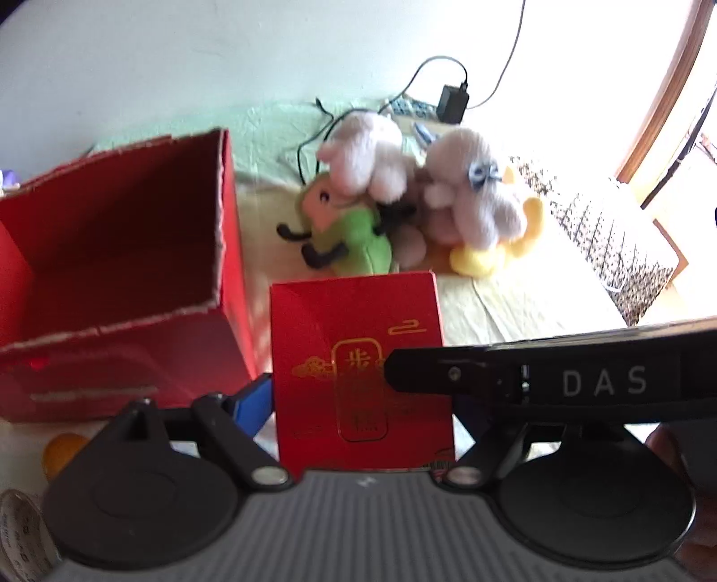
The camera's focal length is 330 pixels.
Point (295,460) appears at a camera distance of 11.7 cm.
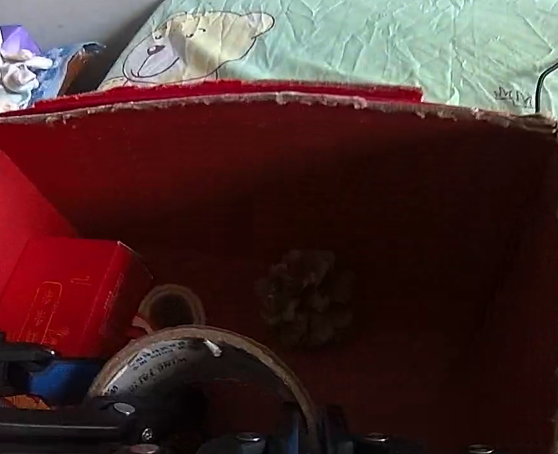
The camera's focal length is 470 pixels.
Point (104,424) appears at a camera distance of 12.4 cm.
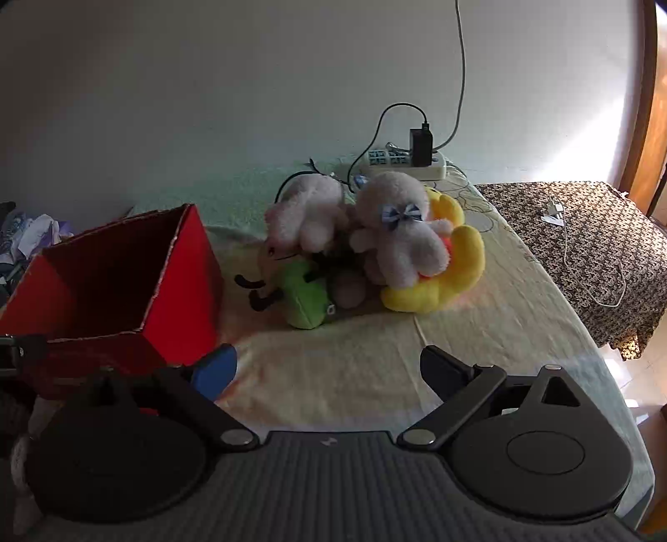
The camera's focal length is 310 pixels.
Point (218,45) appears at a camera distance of 56.1 cm.
